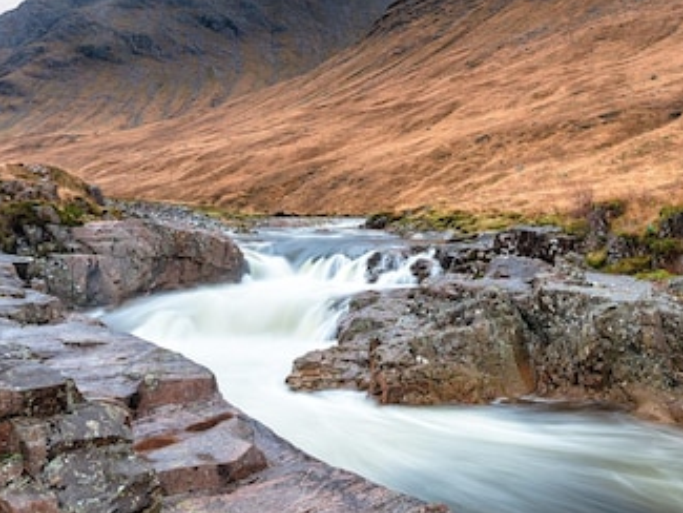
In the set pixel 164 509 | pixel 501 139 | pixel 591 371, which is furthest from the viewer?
pixel 501 139

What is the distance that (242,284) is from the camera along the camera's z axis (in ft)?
84.4

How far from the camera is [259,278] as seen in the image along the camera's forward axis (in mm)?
26917

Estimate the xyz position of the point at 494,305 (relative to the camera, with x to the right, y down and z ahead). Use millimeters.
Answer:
(3772, 1209, 16651)

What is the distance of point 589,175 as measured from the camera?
4120cm

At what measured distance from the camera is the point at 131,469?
7.21 metres

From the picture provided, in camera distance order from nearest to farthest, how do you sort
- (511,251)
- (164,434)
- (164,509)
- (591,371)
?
1. (164,509)
2. (164,434)
3. (591,371)
4. (511,251)

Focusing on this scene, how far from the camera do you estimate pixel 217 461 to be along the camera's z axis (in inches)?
303

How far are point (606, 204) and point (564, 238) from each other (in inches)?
182

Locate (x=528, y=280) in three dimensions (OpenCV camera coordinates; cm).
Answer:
(504, 65, 1822)

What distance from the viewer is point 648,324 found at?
571 inches

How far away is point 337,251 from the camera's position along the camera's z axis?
29905 millimetres

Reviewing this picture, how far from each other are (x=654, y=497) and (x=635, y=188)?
70.5 ft

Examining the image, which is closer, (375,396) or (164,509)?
(164,509)

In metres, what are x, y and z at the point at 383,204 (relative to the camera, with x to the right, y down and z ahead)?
(3.59, -4.27, 57.37)

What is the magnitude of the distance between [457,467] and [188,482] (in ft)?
21.4

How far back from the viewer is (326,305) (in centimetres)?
2144

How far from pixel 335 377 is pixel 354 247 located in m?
14.6

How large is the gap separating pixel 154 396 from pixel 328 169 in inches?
2565

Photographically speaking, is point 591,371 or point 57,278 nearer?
point 591,371

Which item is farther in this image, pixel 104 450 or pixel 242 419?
pixel 242 419

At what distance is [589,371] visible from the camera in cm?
1527

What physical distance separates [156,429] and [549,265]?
48.6ft
